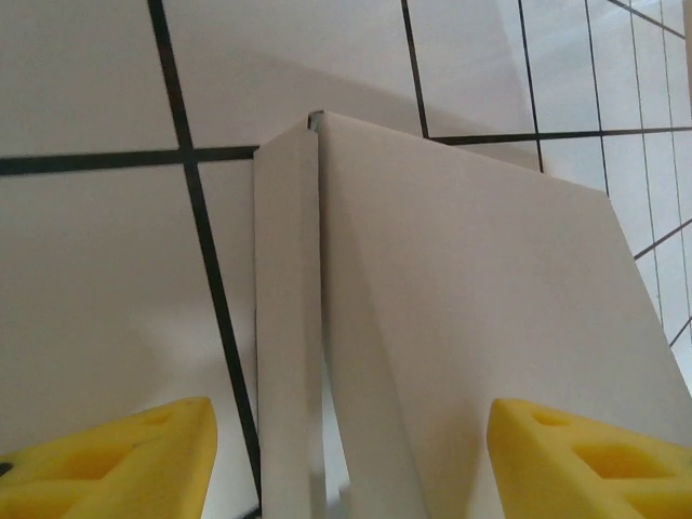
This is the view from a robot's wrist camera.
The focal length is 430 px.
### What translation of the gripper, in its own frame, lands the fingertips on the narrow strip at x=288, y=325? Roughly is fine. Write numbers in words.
Left by sixteen millimetres, up by ten millimetres, forward by twenty millimetres

